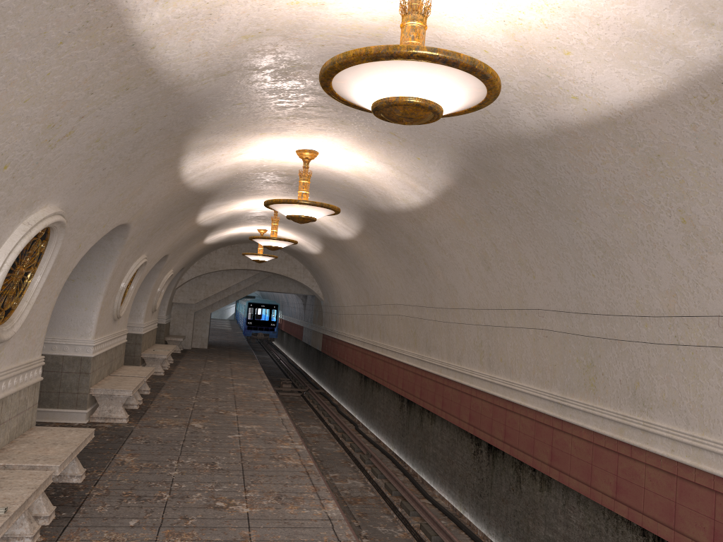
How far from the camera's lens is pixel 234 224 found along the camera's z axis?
52.1 feet

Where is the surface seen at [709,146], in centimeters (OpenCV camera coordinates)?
(222, -79, 398)

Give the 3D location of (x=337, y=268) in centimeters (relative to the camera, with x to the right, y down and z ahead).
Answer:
(-69, -7, 1763)

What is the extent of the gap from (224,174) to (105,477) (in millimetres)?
4371

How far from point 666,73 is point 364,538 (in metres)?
7.13

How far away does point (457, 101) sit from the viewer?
134 inches

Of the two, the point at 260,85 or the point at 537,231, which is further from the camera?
the point at 537,231

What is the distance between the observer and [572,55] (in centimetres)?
411

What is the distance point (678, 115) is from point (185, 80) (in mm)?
3478

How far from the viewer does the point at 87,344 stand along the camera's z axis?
926 cm

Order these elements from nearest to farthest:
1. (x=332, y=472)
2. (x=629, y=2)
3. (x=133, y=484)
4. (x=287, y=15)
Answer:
(x=629, y=2), (x=287, y=15), (x=133, y=484), (x=332, y=472)

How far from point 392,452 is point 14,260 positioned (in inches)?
396

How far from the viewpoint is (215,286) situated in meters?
22.8

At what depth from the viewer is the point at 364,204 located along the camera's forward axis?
10449 millimetres

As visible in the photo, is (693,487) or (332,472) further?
(332,472)

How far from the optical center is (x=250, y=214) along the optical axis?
14436 millimetres

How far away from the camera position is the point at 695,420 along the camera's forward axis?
196 inches

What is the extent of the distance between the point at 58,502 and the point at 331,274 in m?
13.5

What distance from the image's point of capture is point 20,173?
4.12m

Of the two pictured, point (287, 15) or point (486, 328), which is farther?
point (486, 328)

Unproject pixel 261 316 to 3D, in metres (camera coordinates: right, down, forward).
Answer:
(-6.34, 2.89, 39.74)

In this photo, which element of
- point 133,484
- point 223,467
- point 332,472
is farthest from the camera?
point 332,472

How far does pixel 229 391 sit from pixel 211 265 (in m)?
9.15
